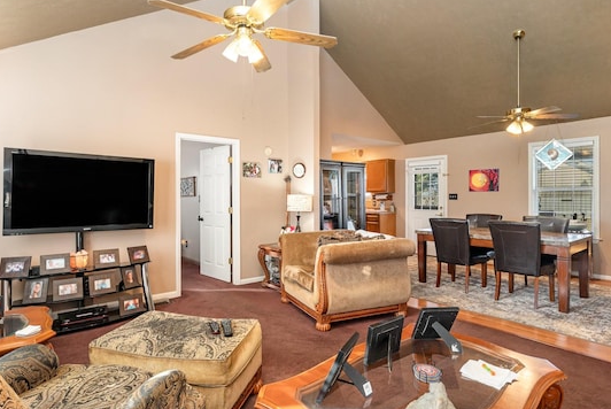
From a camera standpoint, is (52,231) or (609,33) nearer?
(52,231)

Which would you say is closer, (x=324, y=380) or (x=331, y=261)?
(x=324, y=380)

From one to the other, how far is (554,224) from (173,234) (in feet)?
15.9

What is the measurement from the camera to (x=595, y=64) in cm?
460

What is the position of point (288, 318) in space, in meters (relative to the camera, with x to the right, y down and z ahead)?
(-0.17, 1.15, 3.43)

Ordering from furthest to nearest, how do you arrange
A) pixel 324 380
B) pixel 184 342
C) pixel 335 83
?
1. pixel 335 83
2. pixel 184 342
3. pixel 324 380

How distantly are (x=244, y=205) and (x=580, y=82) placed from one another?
4792mm

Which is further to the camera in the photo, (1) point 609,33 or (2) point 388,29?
(2) point 388,29

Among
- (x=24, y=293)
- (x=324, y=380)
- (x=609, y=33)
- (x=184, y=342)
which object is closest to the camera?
(x=324, y=380)

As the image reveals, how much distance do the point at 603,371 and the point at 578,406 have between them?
0.62 m

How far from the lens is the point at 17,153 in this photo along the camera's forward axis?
9.65ft

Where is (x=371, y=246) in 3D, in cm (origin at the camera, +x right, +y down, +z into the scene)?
(60, 39, 320)

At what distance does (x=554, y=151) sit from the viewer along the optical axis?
5.71 metres

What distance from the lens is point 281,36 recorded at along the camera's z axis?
241cm

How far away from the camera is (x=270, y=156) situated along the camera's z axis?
5.09m

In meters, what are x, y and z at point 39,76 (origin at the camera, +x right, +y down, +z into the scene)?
(-2.58, -1.23, 3.28)

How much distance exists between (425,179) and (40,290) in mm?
6584

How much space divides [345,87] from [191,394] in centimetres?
593

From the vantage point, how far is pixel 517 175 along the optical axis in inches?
239

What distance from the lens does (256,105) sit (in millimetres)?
4965

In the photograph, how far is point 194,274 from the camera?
17.9ft

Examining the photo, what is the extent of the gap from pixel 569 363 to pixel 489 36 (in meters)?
3.99

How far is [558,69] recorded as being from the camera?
15.8 ft
